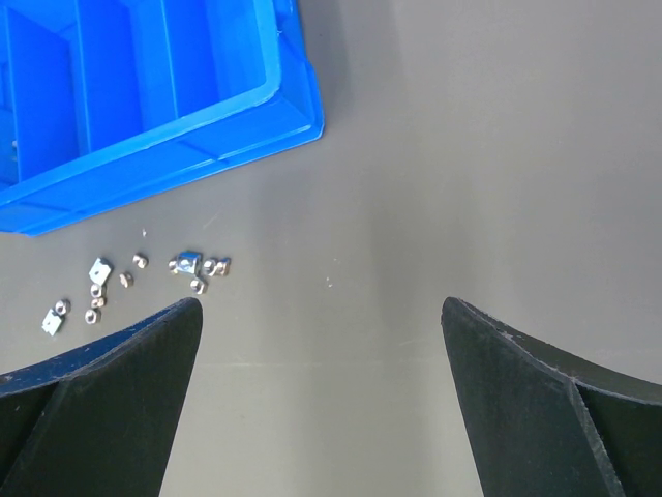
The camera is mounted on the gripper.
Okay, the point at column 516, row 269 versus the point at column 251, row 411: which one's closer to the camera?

The point at column 516, row 269

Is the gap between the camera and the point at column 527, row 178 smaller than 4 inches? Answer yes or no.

No

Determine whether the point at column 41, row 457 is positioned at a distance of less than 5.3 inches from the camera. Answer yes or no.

Yes

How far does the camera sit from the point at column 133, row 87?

Roughly 14.1 inches

